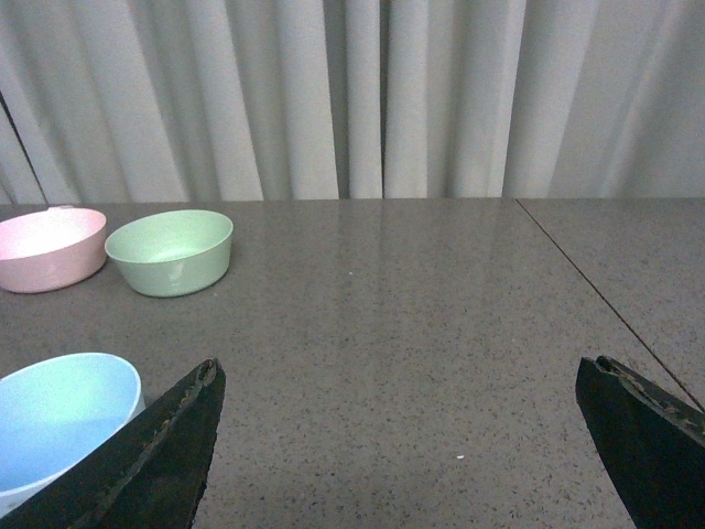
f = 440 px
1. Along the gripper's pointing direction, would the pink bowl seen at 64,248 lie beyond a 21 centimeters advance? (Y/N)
Y
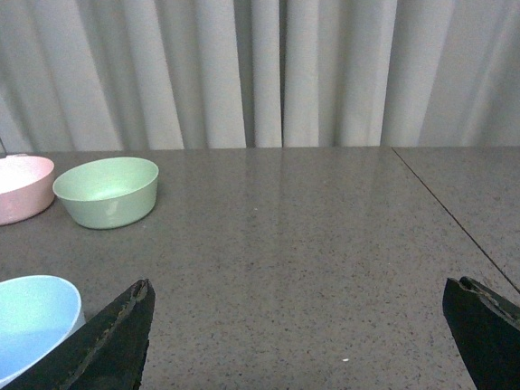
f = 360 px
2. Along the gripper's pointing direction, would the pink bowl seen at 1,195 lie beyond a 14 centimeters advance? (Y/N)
Y
